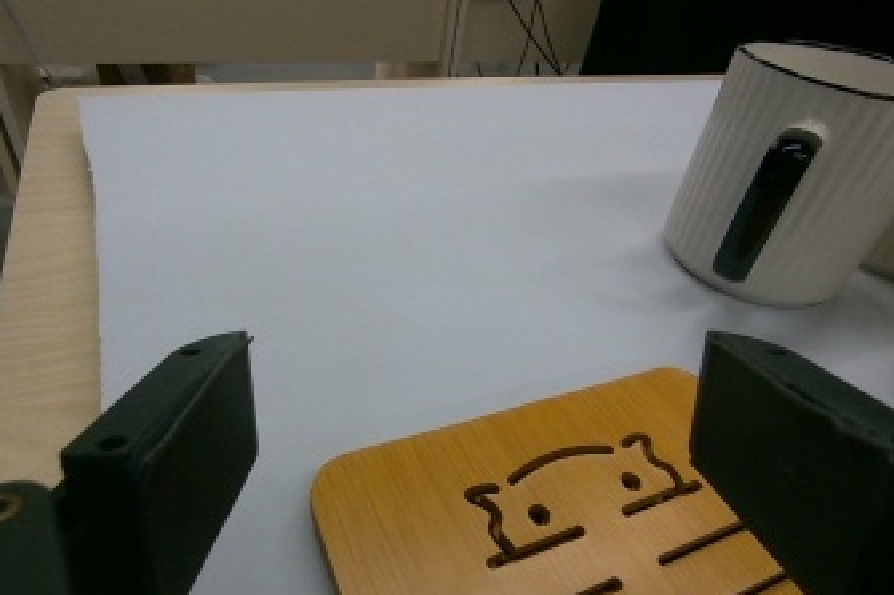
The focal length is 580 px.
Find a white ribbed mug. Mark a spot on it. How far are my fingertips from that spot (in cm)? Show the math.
Where the fingertips would meet: at (474, 358), depth ≈ 11.4 cm
White ribbed mug: at (833, 118), depth ≈ 21.0 cm
Forward = object depth − fingertip depth = 21.0 − 11.4 = 9.6 cm
Right of the fingertips ≈ 14.0 cm
Down from the fingertips ≈ -8.1 cm
Total distance = √(forward² + right² + down²) = √(9.6² + 14.0² + (-8.1)²) = 18.8 cm
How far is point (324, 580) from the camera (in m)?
0.148
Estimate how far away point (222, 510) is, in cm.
8.7
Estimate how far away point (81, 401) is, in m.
0.205
